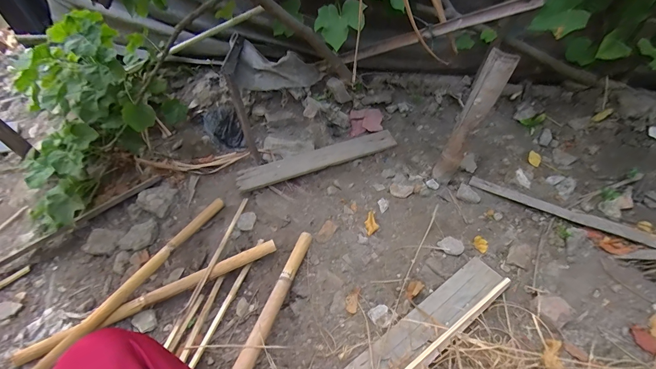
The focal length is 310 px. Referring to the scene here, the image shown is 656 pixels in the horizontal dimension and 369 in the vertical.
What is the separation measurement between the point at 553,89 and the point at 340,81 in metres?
0.82

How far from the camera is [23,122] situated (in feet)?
4.49

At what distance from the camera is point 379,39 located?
1132 millimetres

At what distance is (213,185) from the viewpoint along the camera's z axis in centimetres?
110.6

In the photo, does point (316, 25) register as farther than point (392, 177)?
No

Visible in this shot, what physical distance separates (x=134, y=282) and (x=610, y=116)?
1.61m

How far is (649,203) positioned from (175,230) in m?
1.48

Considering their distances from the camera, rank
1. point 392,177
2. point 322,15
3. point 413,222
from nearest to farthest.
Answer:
1. point 322,15
2. point 413,222
3. point 392,177

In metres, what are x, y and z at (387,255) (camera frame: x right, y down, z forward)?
(0.177, 0.210, 0.908)

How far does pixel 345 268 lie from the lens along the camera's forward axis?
0.88m

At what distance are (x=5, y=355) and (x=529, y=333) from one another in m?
1.32

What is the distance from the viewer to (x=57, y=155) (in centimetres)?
85.2

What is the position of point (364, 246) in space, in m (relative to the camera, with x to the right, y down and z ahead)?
(0.109, 0.187, 0.926)

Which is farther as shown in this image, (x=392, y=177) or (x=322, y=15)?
(x=392, y=177)

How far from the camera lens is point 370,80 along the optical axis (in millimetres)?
1291

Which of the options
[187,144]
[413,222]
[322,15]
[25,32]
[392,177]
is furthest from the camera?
[25,32]

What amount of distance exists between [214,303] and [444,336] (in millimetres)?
669

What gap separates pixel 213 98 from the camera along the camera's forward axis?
1.32 m

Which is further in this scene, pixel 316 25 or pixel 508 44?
pixel 508 44

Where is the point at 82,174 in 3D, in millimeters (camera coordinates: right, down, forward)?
(-865, -35, 1081)

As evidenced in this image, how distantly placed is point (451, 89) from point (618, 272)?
794 millimetres

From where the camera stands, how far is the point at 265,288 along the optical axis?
0.87m

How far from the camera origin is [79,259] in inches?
38.03
